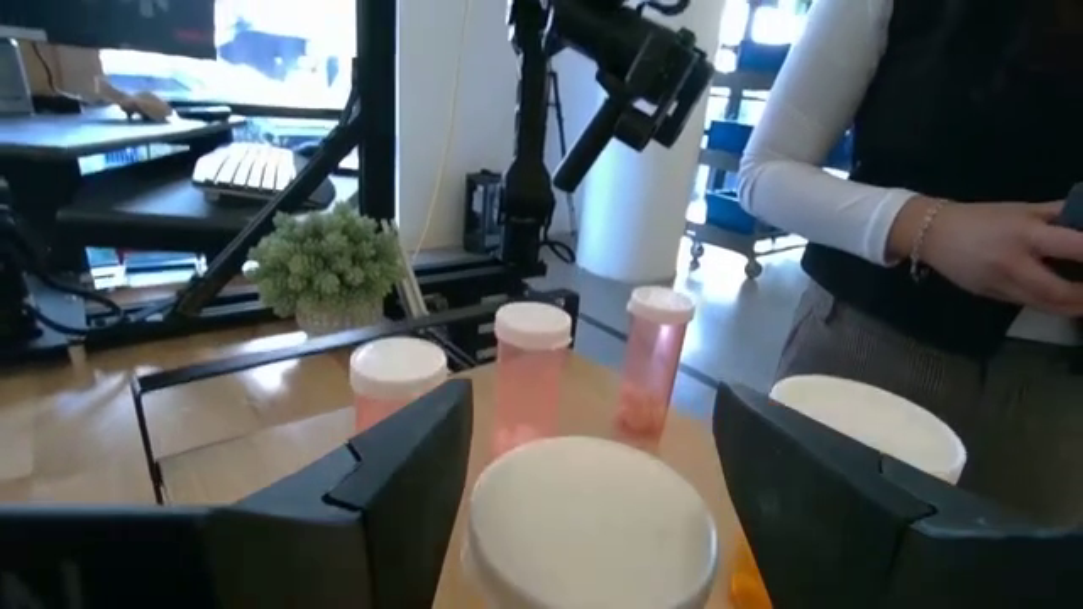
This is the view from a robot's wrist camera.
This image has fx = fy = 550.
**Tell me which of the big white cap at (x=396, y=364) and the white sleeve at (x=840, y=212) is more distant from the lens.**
the white sleeve

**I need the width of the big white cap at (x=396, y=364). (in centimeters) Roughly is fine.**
3 cm

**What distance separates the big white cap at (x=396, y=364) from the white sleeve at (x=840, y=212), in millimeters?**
560 mm

